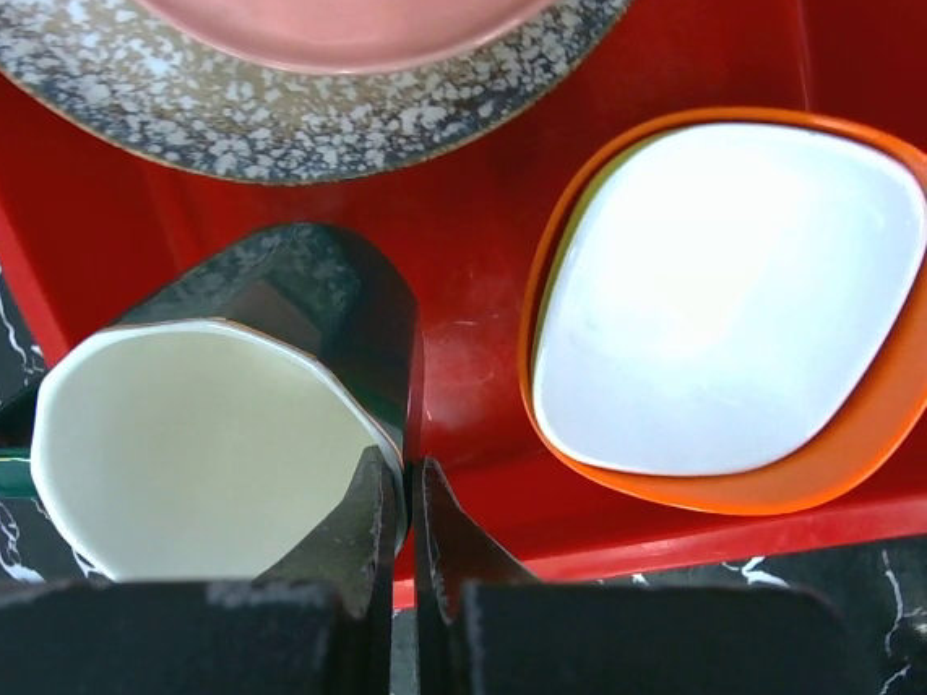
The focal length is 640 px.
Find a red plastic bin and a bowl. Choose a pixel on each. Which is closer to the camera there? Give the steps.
Red plastic bin: at (91, 224), depth ≈ 24.1 cm
Bowl: at (794, 465), depth ≈ 19.4 cm
Compare the depths: 19.4 < 24.1
Closer to the camera: bowl
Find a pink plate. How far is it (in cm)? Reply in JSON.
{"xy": [304, 33], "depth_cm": 19.9}
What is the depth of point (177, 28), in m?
0.193
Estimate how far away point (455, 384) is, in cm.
27.5
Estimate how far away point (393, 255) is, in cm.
26.3
